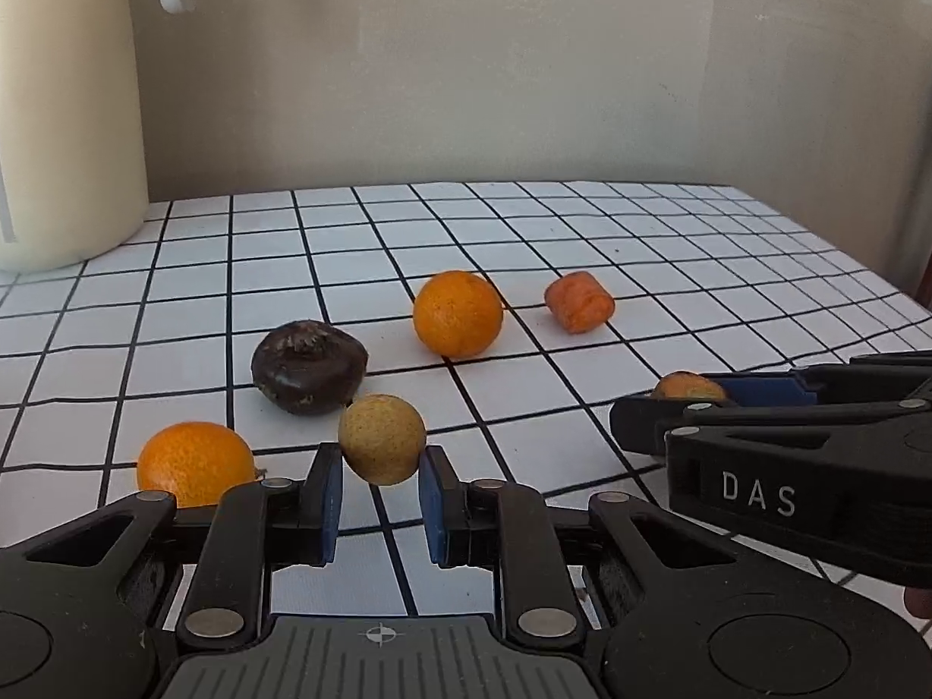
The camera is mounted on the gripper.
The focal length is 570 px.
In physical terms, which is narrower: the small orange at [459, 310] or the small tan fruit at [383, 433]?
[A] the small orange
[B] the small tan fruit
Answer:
[B]
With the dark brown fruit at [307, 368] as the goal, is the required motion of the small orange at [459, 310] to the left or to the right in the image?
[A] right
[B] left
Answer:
[B]
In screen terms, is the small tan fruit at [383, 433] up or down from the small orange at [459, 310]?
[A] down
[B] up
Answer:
[A]
